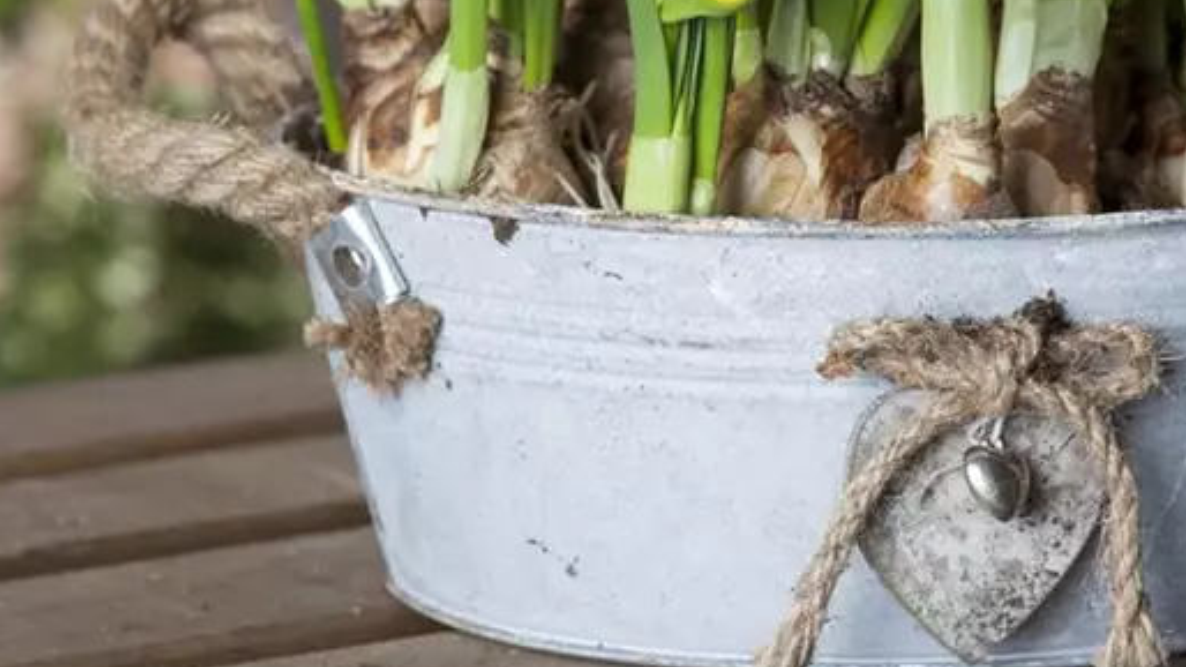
Q1. Distance of the metal heart charm located at (970, 529) from the lens? [cm] Roughly is fine. Answer in JSON.
A1. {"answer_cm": 116}

Q2. For this image, determine the depth of the surface at (753, 545). [cm] Roughly is fine. Answer in JSON.
A2. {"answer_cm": 117}

Q3. Along the viewing direction, how far away is the zinc planter? [cm] Roughly is fine. Answer in JSON.
A3. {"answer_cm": 116}

Q4. i need the depth for the twine rope located at (988, 391)
[cm] Roughly is fine. Answer in JSON.
A4. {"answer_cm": 113}

